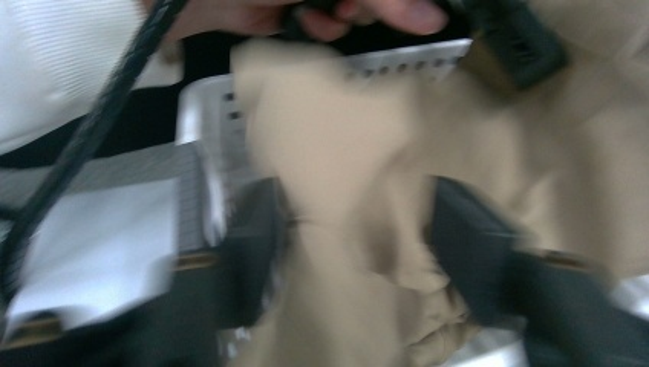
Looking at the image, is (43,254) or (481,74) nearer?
(481,74)

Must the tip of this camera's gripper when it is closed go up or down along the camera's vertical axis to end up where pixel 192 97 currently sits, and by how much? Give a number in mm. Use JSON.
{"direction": "up", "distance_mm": 63}

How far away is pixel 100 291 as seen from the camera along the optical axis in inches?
8.24

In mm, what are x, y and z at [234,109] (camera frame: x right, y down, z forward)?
(-64, -53, 241)

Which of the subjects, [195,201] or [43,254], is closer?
[195,201]

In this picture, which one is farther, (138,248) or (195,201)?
(138,248)

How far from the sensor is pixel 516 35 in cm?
15.2

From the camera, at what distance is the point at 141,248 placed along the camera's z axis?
229 mm

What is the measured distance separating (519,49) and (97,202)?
0.972 feet

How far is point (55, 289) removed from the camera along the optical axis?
210 mm

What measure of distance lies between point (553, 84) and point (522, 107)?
0.052 ft

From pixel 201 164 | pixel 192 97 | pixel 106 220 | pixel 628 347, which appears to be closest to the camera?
pixel 628 347

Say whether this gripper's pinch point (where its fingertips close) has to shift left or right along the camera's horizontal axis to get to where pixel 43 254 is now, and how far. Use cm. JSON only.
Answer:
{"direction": "left", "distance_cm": 20.1}

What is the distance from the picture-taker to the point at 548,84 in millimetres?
160

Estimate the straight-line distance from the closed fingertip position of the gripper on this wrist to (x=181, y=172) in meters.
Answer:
0.104

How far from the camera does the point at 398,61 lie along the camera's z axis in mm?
248

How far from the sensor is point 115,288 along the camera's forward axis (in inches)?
8.27

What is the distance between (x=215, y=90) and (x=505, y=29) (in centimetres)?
17.4

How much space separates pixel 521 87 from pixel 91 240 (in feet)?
0.935

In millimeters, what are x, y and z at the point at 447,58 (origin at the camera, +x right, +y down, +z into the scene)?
(96, -97, 257)

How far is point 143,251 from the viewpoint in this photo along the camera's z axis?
22.7 centimetres

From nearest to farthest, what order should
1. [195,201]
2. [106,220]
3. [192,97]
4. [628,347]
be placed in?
[628,347] < [195,201] < [192,97] < [106,220]

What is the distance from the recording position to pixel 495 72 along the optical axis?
16.8 cm

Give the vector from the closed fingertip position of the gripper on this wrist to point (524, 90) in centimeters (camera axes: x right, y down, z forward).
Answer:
(9.2, -5.3, 5.3)

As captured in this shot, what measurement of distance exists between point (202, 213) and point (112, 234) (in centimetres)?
12.2

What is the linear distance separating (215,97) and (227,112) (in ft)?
0.048

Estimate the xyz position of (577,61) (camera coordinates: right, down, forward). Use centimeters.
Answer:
(11.7, -5.6, 15.3)
